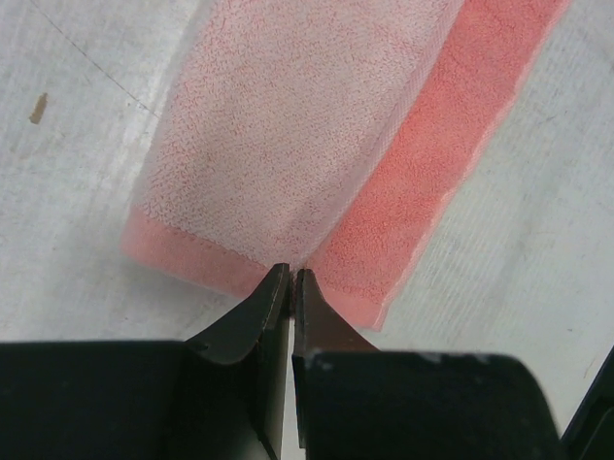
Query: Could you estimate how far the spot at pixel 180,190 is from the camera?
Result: 0.160 m.
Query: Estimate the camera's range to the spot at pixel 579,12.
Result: 0.192 m.
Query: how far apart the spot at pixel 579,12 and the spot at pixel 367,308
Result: 0.184 m.
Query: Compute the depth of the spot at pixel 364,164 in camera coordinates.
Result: 0.173 m.
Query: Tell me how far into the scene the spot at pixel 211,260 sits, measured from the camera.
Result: 0.169 m.
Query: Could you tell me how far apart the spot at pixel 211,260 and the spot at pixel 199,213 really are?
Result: 0.022 m.
